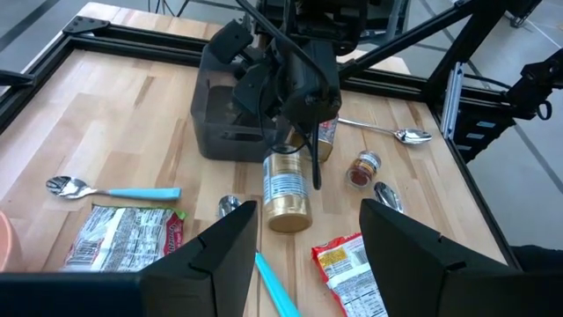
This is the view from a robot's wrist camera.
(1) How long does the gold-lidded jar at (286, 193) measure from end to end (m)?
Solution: 0.102
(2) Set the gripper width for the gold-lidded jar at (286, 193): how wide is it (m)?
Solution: 0.054
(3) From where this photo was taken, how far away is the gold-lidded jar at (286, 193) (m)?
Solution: 0.347
